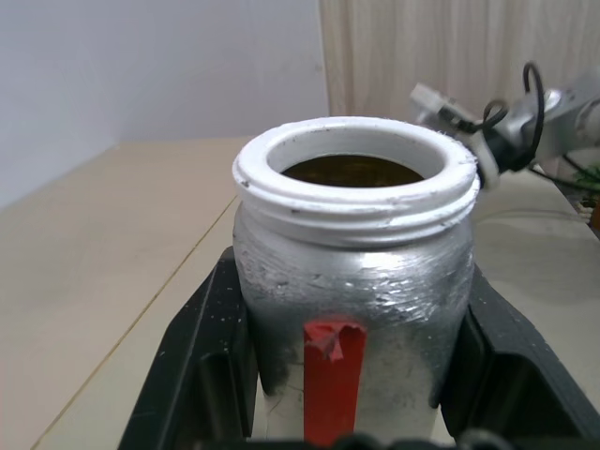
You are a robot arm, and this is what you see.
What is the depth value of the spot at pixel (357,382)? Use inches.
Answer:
2.4 inches
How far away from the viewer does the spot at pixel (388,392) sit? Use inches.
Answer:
2.5 inches
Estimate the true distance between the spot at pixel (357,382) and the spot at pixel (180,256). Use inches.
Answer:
14.7 inches
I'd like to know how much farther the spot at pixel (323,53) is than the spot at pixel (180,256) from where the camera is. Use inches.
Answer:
19.8 inches
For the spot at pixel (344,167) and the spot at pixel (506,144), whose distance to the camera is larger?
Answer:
The spot at pixel (506,144)
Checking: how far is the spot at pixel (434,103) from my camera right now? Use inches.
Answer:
12.8 inches
